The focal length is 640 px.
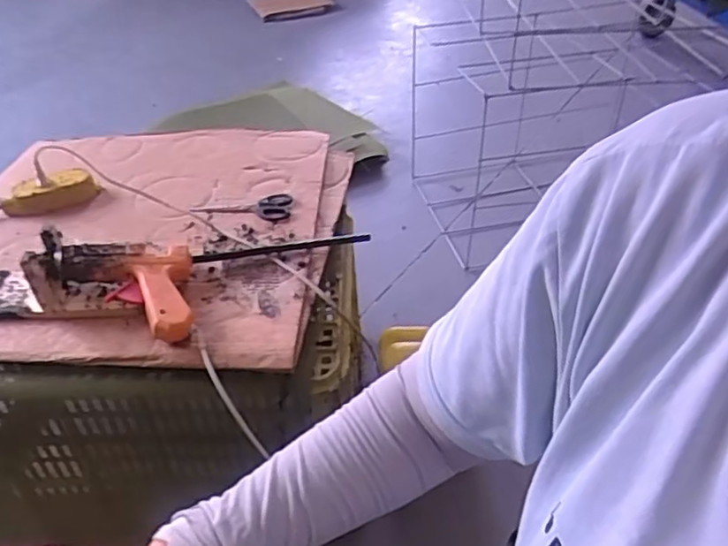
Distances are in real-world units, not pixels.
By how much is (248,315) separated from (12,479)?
385mm

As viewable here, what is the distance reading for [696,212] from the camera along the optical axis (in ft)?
0.791

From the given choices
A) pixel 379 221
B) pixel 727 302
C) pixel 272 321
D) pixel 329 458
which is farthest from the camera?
pixel 379 221

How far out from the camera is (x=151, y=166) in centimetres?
105.2

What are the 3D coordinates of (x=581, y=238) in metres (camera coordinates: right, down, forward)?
(0.096, -0.015, 0.283)

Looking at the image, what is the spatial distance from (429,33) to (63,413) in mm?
1043

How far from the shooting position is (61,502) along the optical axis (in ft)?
2.843

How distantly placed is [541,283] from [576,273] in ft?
0.067

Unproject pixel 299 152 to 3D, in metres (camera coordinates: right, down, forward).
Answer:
(-0.110, -0.205, 1.086)

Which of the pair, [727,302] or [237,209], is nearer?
[727,302]

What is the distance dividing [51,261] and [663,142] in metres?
0.729

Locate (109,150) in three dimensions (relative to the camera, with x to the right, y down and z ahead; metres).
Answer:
(-0.447, -0.215, 1.123)

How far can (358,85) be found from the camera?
212.2 centimetres

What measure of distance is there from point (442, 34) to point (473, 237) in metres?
0.437

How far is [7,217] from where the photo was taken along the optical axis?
95.4cm

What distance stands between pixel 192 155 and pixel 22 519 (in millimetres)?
603

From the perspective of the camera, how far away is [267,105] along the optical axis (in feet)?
6.029

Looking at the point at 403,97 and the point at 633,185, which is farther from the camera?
the point at 403,97

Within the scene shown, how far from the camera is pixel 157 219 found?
0.938m

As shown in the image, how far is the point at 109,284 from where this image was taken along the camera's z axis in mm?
801

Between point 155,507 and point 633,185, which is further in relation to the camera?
point 155,507

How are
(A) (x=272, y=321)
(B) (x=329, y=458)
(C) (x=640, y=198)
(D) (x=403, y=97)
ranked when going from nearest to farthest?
(C) (x=640, y=198), (B) (x=329, y=458), (A) (x=272, y=321), (D) (x=403, y=97)

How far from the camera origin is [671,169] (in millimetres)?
248
